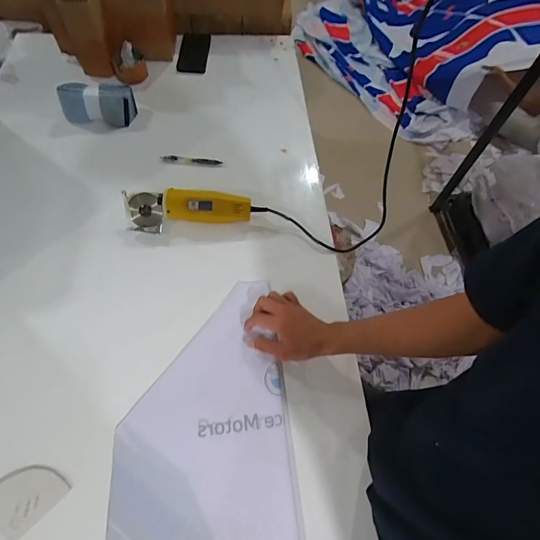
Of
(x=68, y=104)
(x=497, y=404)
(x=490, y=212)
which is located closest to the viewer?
(x=497, y=404)

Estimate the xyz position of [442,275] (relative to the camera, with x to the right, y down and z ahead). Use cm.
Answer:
(74.5, 2.2, 153.2)

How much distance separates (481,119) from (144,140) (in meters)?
1.89

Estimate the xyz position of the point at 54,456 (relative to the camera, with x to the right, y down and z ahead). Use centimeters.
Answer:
(-30.8, 26.5, 50.5)

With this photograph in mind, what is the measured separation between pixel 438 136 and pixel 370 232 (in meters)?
0.76

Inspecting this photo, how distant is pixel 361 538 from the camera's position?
18.63 inches

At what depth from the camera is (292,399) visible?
555 millimetres

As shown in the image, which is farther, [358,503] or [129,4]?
[129,4]

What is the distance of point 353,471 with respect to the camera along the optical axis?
50.6 centimetres

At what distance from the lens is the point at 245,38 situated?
1006mm

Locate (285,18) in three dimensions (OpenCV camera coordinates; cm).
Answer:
(4.3, -70.9, 99.8)

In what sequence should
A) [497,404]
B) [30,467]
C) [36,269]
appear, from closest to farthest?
[497,404] → [30,467] → [36,269]

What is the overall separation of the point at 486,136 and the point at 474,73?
81.5 cm

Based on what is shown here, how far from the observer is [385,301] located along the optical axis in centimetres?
142.5

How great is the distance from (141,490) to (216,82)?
91.6cm

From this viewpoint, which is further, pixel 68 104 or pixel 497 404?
pixel 68 104

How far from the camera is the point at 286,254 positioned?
69.0 centimetres

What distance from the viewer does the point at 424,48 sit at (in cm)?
219.1

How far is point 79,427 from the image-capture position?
53.3 cm

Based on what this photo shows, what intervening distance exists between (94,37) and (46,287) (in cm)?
64.2

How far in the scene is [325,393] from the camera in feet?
1.86

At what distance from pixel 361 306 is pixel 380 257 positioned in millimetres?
299

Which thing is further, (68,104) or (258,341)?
(68,104)
